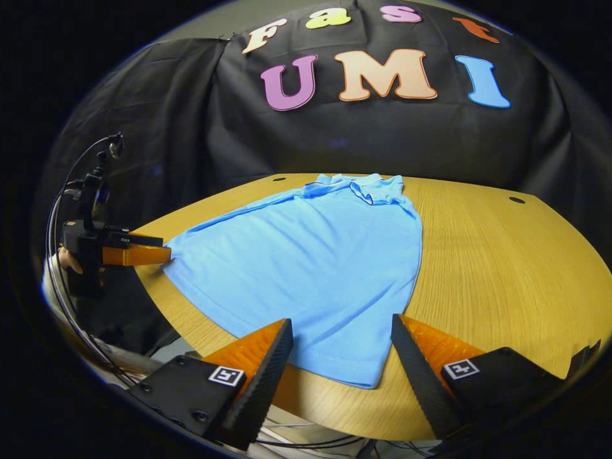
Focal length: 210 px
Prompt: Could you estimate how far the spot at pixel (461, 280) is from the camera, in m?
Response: 0.161 m

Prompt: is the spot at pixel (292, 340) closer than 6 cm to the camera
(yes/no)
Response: No

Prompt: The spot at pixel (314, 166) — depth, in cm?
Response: 82.3 cm

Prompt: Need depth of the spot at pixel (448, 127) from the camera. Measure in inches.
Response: 19.0 in

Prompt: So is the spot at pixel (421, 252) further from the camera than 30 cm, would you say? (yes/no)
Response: No

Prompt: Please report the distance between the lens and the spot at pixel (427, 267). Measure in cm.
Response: 19.5 cm

